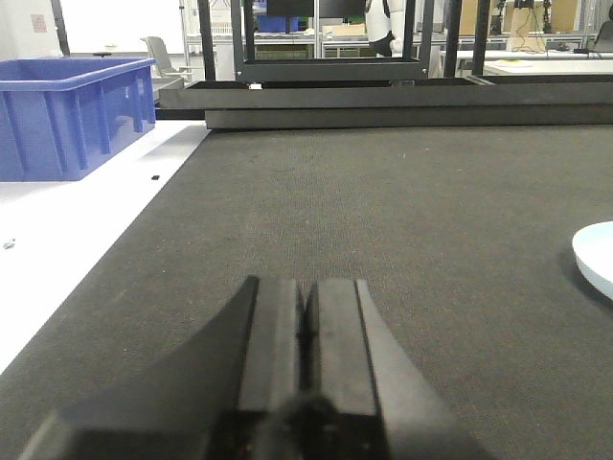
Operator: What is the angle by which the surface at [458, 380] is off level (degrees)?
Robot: 0°.
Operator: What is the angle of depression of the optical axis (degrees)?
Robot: 24°.
